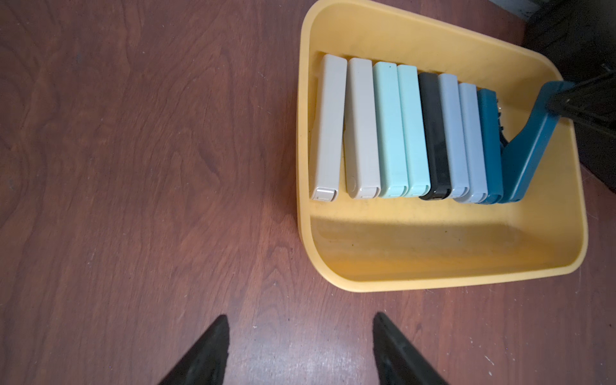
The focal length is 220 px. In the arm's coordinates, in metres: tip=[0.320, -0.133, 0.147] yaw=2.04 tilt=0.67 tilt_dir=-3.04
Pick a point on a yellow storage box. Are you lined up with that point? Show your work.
Yellow storage box: pixel (433, 281)
Going straight down, the gripper lands at: (269, 266)
Error right in the picture ≈ 0.135 m
Error up in the picture ≈ -0.008 m
Picture right, in the arm's axes = (cos(yaw), sin(yaw)) = (cos(2.04), sin(2.04)) = (-0.452, 0.892)
Picture up, in the arm's axes = (-sin(yaw), cos(yaw)) = (-0.892, -0.452)
Move = error right · picture right + error up · picture up = 0.135 · (-0.452, 0.892) + (-0.008) · (-0.892, -0.452) = (-0.054, 0.124) m
Goal = tip + move = (0.320, -0.133) + (-0.054, 0.124) = (0.266, -0.009) m
Distance to move = √((-0.054)² + 0.124²) = 0.135 m
Lined up (within 0.02 m)? 0.135 ≥ 0.02, so no
